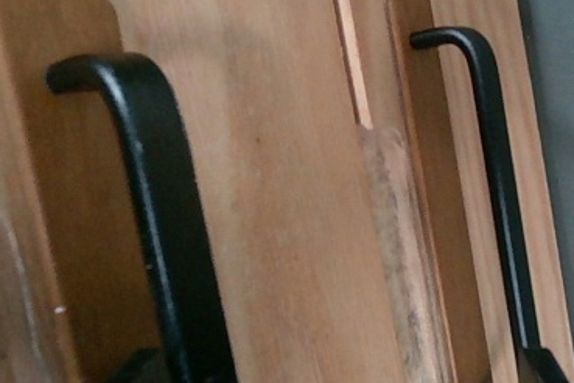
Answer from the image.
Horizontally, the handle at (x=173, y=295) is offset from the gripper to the left.
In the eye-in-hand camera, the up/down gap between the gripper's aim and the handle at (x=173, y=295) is 31 mm up.
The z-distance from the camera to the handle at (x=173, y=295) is 114 mm.
